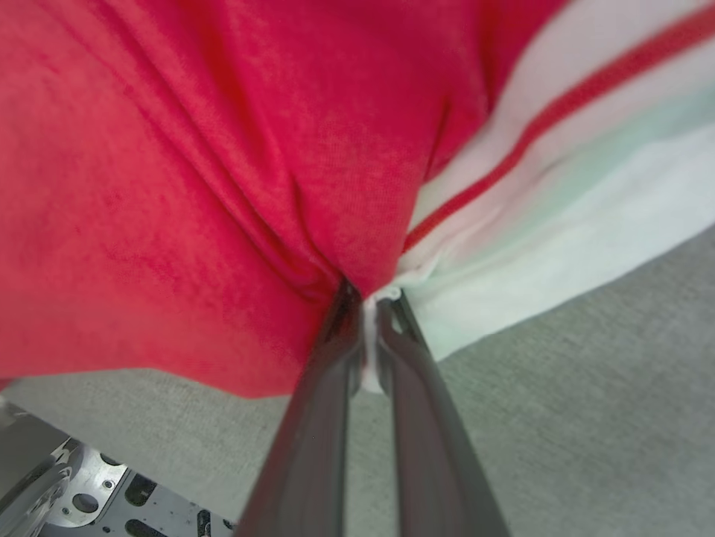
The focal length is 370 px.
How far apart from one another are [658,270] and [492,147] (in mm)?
58

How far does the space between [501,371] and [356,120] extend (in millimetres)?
81

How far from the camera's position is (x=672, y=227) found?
95 mm

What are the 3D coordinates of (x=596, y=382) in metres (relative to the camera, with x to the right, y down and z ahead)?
(0.071, 0.034, 0.105)

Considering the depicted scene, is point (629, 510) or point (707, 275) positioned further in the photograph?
point (629, 510)

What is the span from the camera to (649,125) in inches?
3.49

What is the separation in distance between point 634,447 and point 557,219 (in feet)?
0.262

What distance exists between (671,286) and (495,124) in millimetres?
67

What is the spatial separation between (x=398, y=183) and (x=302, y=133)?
0.029 metres

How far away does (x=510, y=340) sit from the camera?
0.336 feet

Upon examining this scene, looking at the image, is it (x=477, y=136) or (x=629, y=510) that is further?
(x=629, y=510)

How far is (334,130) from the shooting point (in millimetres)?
95

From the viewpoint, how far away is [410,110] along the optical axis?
0.304ft

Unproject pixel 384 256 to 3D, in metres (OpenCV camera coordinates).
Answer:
(0.008, -0.003, 0.101)

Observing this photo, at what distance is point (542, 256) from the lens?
3.80 inches

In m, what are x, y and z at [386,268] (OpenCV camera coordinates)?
(0.008, 0.000, 0.101)

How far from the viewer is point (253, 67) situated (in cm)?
9.3

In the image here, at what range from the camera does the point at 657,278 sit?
97 mm

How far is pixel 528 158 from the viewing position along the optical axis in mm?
94
